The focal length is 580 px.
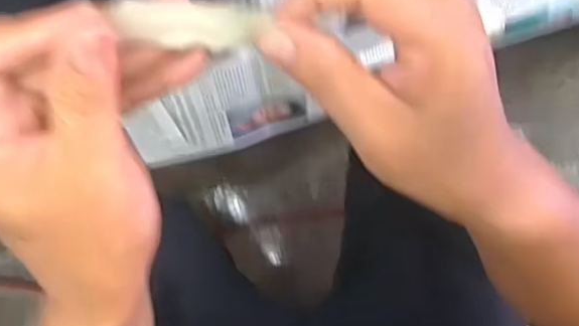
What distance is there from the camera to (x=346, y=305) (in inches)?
23.48

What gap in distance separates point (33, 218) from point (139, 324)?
0.354ft

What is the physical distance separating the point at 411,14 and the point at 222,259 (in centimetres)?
49.1

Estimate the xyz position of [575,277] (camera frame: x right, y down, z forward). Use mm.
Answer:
(164, 65, 334)

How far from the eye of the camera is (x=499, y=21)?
64.1 centimetres

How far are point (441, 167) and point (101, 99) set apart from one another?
134 mm

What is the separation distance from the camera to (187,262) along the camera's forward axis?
61.8 cm

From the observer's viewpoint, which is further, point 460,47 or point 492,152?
point 492,152

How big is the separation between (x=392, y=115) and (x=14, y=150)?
0.136m

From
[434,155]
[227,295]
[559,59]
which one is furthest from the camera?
[559,59]

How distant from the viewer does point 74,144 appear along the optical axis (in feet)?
0.649

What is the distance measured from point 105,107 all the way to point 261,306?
0.442 metres

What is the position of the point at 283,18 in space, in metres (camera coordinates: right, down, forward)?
(-0.002, -0.055, 0.215)

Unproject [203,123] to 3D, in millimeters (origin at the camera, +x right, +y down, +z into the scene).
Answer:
(-95, -44, 636)

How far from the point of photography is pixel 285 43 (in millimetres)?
219

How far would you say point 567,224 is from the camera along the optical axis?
0.985 feet

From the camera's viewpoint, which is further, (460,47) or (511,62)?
(511,62)

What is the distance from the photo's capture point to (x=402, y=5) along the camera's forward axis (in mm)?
203

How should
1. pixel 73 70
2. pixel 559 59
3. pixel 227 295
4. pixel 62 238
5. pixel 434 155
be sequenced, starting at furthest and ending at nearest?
pixel 559 59 > pixel 227 295 > pixel 434 155 > pixel 62 238 > pixel 73 70

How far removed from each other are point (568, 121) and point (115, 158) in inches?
39.12

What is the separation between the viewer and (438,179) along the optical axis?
24.0 centimetres

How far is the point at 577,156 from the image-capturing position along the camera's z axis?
103.6 cm

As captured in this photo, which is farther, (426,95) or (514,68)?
(514,68)
